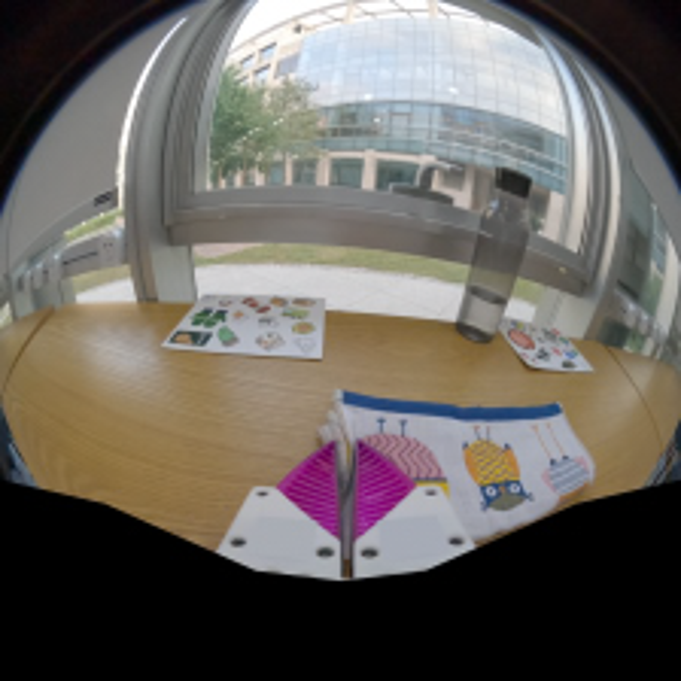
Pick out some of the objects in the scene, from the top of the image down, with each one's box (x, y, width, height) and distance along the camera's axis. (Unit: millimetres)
clear water bottle: [456, 167, 76, 177]; 272 mm
white sticker sheet: [161, 295, 164, 64]; 343 mm
white sticker sheet: [499, 319, 94, 55]; 359 mm

